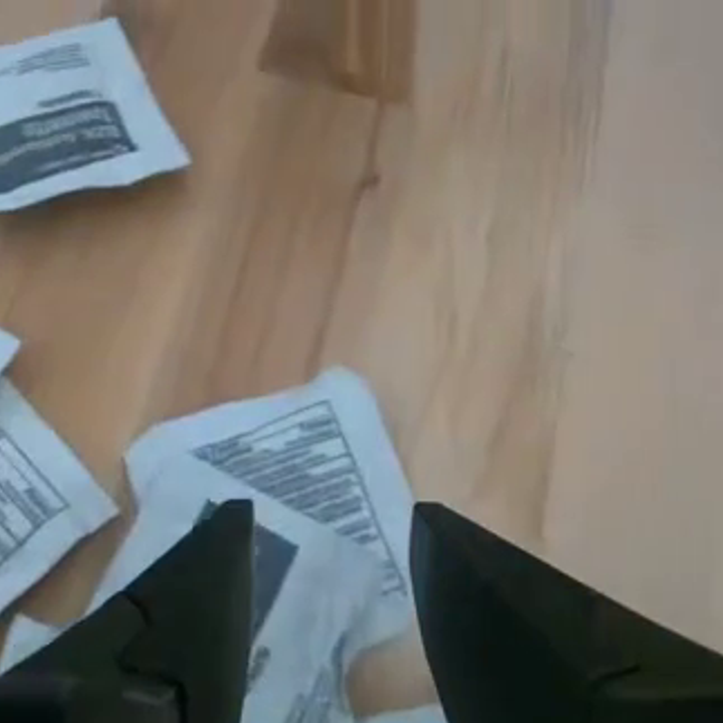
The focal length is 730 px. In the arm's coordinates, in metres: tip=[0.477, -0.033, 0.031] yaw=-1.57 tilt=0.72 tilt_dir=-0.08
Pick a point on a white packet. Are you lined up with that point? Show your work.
White packet: at (298, 504)
Spot straight below the gripper: (305, 561)
Gap right in the picture ≈ -0.002 m
Gap up in the picture ≈ 0.011 m
Picture right, in the arm's axes = (cos(yaw), sin(yaw)) = (cos(-1.57), sin(-1.57)) = (0.001, -1.000)
Picture up, in the arm's axes = (-sin(yaw), cos(yaw)) = (1.000, 0.001)
Move = gap right × picture right + gap up × picture up = -0.002 × (0.001, -1.000) + 0.011 × (1.000, 0.001) = (0.011, 0.002) m
Target = tip + move = (0.477, -0.033) + (0.011, 0.002) = (0.488, -0.031) m
Length of the move = √(0.011² + 0.002²) = 0.011 m
Lined up (within 0.02 m)? 0.011 < 0.02, so yes
